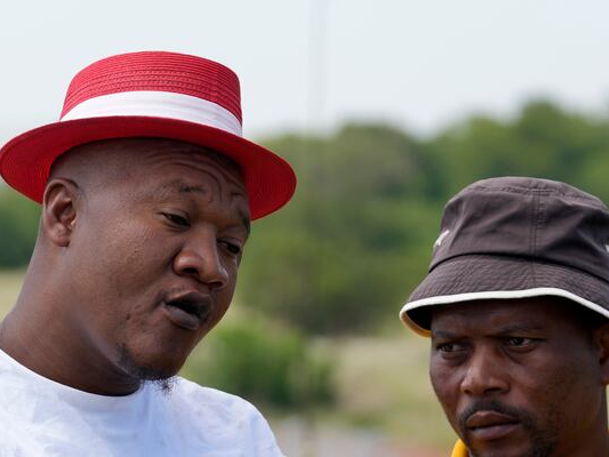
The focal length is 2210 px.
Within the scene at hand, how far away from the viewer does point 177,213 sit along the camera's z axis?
4816mm

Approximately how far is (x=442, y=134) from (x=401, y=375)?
612 centimetres

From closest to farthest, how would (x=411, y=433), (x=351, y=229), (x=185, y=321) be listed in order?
(x=185, y=321) < (x=411, y=433) < (x=351, y=229)

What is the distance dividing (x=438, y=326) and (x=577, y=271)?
13.7 inches

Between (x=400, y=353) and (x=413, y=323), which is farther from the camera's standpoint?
(x=400, y=353)

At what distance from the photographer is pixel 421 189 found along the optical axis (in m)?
26.7

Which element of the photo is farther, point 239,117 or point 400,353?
point 400,353

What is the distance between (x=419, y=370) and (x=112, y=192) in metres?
21.1

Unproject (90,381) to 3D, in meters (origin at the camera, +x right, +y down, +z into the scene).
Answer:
(-0.49, 0.35, 5.03)

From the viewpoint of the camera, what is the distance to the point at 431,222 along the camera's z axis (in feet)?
81.6

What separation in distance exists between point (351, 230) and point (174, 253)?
2511cm

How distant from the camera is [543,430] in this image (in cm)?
482

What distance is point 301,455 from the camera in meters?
19.6

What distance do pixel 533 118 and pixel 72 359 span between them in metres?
25.5

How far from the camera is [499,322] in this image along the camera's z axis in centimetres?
486

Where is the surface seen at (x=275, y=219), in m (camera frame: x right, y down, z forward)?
(-0.40, -0.12, 30.96)

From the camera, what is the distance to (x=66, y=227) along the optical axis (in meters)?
5.02

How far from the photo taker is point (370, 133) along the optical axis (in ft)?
98.5

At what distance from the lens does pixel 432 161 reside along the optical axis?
28148 millimetres

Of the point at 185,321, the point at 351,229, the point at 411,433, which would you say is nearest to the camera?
the point at 185,321

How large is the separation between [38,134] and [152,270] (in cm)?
48

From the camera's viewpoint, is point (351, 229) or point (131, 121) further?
point (351, 229)

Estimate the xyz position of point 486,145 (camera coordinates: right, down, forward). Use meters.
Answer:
(2.42, -1.10, 29.39)
